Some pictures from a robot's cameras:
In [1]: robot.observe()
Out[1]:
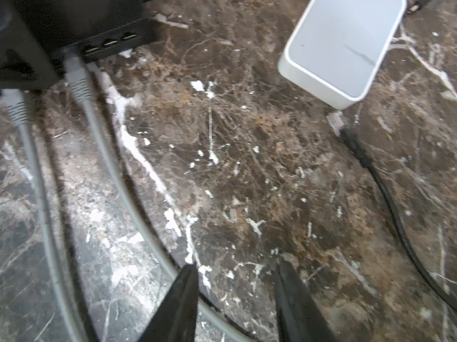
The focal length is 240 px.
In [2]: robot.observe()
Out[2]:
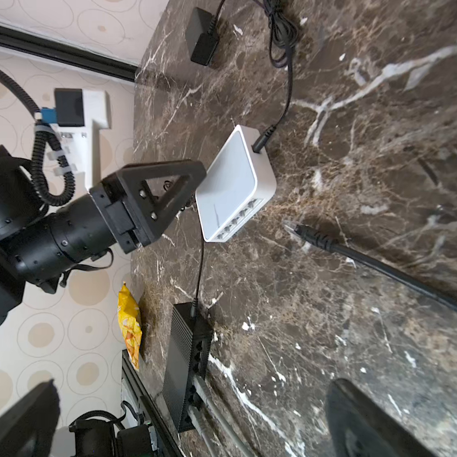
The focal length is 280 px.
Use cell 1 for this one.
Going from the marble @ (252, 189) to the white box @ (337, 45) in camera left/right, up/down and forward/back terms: 2.6 inches right, 4.1 inches up and 0.1 inches forward.
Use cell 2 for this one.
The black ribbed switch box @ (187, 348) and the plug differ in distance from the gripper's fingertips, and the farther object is the plug.
